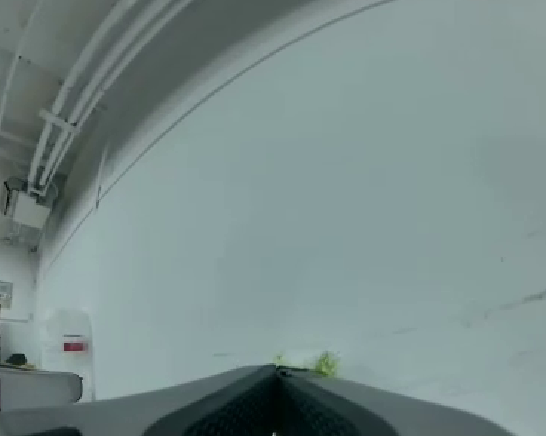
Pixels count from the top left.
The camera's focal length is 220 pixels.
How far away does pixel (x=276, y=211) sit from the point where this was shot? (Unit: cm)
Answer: 62.7 centimetres
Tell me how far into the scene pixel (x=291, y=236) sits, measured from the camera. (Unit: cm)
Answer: 57.4 centimetres
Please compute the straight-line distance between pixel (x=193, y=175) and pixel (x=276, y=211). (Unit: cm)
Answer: 47.4 centimetres
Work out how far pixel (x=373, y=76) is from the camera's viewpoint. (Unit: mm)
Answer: 634 millimetres
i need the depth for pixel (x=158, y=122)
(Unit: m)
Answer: 1.420 metres
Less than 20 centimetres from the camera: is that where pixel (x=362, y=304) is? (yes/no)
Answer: no
